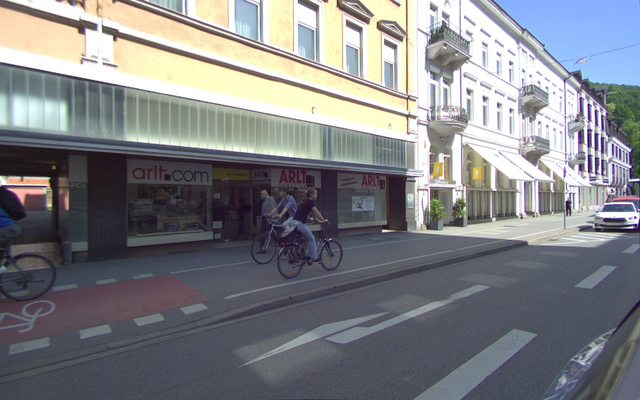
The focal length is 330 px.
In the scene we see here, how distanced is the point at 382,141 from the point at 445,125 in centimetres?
488

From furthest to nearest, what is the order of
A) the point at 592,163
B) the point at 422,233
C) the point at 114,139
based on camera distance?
the point at 592,163, the point at 422,233, the point at 114,139

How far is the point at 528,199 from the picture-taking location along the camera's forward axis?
2914 centimetres

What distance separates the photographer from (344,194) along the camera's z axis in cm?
1340

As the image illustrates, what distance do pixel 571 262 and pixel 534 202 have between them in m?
24.2

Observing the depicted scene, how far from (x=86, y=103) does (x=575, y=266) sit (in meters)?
12.0

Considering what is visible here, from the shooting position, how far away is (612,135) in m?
53.4

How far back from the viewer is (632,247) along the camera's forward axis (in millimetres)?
10549

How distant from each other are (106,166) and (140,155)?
2.80 ft

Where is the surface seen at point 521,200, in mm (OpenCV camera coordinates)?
(16587, 349, 26647)

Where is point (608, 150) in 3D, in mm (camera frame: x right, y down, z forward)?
(44954, -6729, 50759)

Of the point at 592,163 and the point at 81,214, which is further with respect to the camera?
the point at 592,163

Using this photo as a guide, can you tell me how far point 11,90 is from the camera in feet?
23.0

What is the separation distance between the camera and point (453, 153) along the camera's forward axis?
63.9ft

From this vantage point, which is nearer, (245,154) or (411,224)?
(245,154)

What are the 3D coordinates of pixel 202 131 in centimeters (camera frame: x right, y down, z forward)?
(-357, -196, 1047)

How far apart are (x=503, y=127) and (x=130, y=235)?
83.2 ft

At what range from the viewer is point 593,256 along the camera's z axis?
9.03 meters

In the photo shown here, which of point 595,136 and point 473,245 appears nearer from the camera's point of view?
point 473,245

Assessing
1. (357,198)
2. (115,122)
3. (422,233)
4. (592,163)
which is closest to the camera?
(115,122)

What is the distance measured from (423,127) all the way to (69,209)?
1544 cm

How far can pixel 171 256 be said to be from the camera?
8574 millimetres

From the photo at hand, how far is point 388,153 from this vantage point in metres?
15.2
